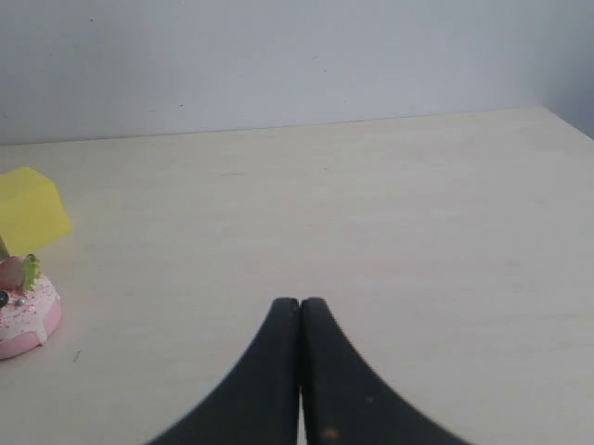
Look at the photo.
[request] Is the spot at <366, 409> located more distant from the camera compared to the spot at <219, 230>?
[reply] nope
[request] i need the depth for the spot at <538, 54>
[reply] roughly 63.2 cm
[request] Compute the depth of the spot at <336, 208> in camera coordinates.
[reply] roughly 48.2 cm
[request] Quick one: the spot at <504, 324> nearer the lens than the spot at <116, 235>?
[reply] yep
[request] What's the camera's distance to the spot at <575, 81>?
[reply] roughly 66.1 cm
